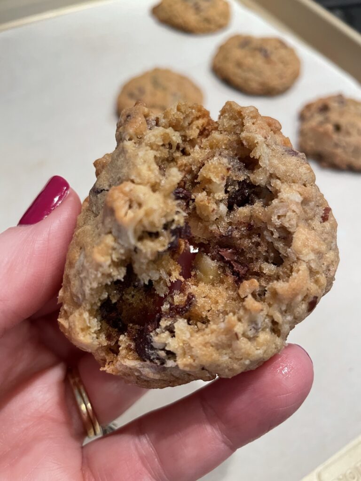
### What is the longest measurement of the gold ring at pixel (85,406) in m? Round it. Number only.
0.02

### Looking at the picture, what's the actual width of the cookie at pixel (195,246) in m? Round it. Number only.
0.07

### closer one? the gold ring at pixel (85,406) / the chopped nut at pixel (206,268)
chopped nut

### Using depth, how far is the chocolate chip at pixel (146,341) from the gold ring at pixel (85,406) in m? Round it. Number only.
0.06

